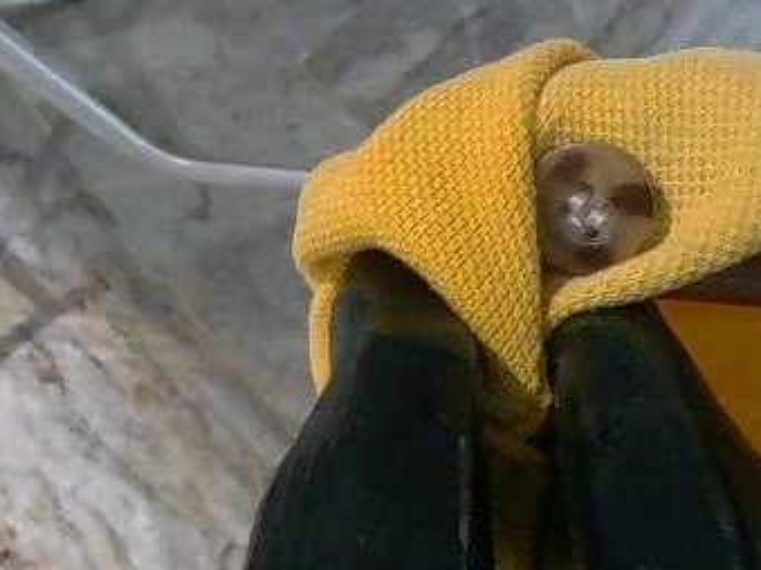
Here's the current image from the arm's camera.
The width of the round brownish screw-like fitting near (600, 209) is 11 mm.
